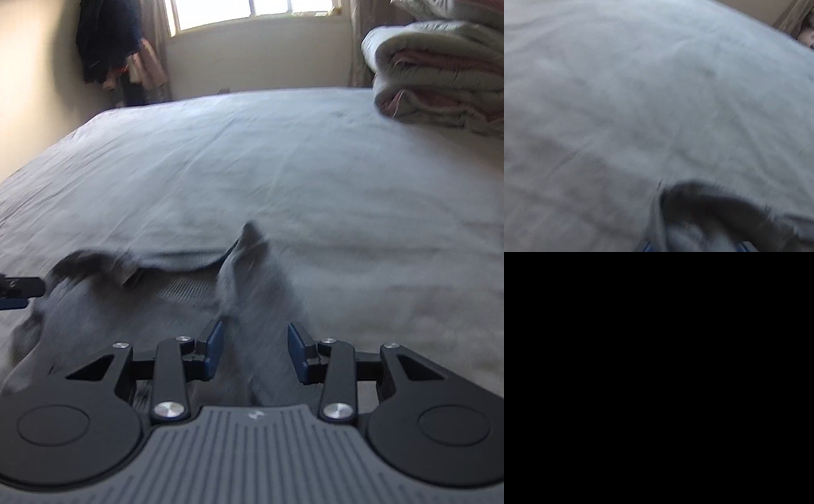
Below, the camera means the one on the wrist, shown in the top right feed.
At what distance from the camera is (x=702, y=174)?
27.6 cm

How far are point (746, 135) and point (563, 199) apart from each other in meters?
0.24

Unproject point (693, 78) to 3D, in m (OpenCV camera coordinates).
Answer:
(0.051, -0.073, 0.447)

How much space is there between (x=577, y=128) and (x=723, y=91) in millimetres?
254

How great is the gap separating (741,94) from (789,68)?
36.8 centimetres

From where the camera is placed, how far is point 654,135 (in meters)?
0.30

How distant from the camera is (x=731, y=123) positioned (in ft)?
1.23

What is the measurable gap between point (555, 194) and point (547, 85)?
14.9 centimetres

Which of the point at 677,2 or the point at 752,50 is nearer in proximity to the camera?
the point at 752,50

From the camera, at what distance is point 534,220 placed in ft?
0.60

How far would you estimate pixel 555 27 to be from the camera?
44.7 cm

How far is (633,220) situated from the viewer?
0.689ft

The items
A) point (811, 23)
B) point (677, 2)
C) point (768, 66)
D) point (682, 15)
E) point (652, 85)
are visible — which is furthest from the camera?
point (811, 23)

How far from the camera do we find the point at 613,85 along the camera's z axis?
355 mm

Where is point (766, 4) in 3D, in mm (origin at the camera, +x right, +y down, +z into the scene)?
(765, -940, 1980)

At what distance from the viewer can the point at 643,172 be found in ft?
0.83

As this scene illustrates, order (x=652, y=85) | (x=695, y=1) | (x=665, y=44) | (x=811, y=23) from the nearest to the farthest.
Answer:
(x=652, y=85) → (x=665, y=44) → (x=695, y=1) → (x=811, y=23)

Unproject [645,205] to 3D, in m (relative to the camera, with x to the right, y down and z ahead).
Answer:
(-0.011, 0.062, 0.225)

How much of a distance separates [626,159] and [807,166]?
25.3 cm

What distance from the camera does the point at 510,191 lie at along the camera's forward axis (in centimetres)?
19.4

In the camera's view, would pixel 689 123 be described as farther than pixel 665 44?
No

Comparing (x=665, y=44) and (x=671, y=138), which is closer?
(x=671, y=138)

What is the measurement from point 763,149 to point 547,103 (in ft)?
0.85
